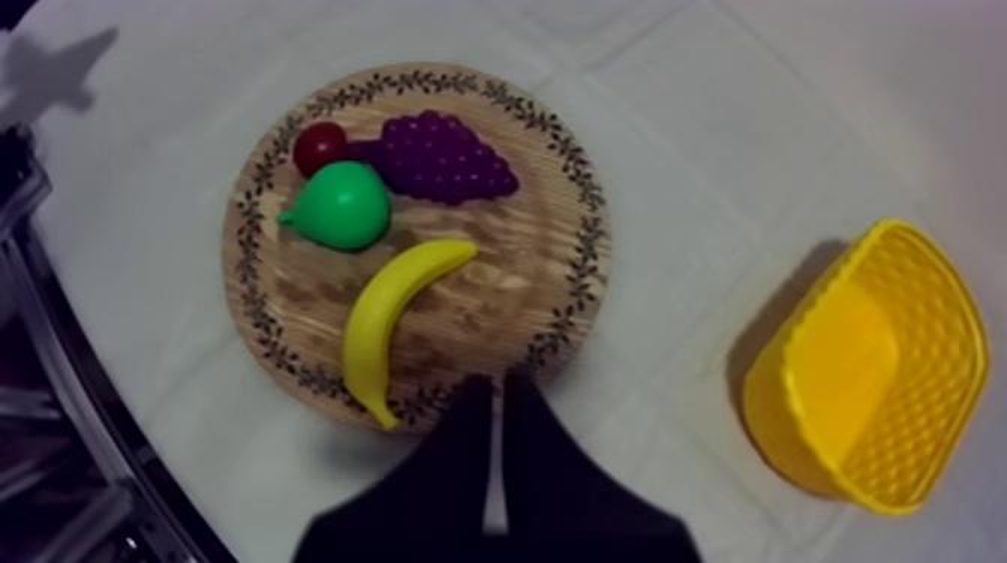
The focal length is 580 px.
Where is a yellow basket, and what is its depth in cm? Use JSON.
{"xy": [865, 378], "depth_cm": 46.3}
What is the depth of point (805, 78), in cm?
53.7
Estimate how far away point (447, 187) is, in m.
0.423
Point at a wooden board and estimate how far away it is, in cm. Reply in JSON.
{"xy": [501, 318], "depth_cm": 43.2}
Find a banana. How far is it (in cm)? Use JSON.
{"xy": [435, 256], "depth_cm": 40.8}
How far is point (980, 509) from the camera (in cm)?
44.8
